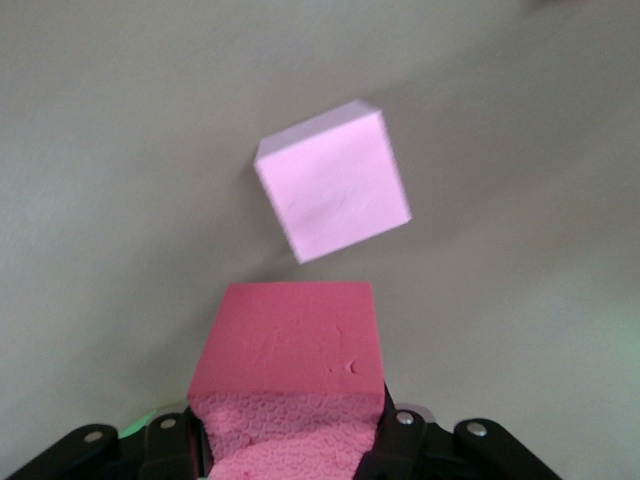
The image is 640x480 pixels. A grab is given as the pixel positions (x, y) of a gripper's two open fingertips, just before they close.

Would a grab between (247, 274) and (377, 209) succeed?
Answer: No

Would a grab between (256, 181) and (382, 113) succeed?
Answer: Yes

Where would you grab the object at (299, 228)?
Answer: [[260, 205], [399, 150]]

